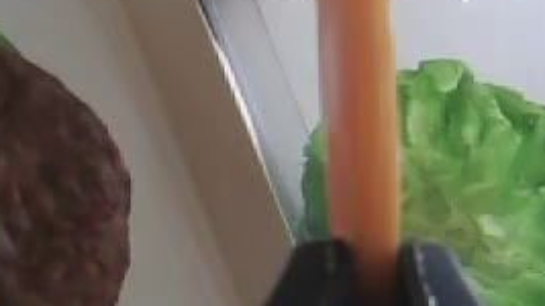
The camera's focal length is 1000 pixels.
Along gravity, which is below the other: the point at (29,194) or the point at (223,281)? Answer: The point at (223,281) is lower.
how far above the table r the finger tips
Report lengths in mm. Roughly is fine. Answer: I'd estimate 166 millimetres.
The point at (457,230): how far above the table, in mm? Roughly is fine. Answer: It's 49 millimetres up.
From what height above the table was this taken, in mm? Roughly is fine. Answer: It's 247 millimetres up.
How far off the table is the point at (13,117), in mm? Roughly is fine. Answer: Its height is 44 millimetres.
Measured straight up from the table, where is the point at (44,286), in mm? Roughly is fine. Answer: Its height is 48 millimetres.
